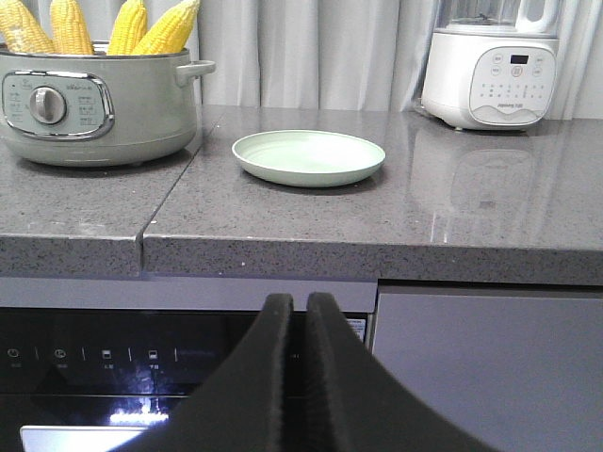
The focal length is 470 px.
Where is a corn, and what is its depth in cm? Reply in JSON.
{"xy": [70, 30], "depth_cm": 63.6}
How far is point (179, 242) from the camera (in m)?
0.427
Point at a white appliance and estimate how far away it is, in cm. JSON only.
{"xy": [491, 72], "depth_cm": 79.0}
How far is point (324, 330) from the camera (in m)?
0.096
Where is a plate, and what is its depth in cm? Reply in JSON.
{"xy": [287, 157], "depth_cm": 64.4}
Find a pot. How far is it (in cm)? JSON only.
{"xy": [89, 110], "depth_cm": 51.6}
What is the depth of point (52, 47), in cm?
60.5
